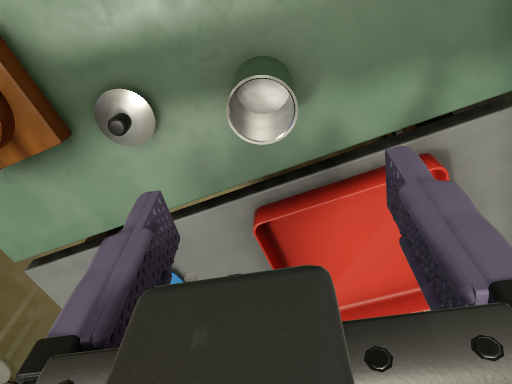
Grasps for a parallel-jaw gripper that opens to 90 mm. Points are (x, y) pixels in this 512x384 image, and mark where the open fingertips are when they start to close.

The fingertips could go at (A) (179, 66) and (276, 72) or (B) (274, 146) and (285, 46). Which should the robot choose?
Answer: B

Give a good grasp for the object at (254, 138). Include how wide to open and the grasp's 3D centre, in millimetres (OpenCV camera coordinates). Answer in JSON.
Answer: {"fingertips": [[216, 97], [309, 100]], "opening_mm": 78, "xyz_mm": [6, -79, 304]}

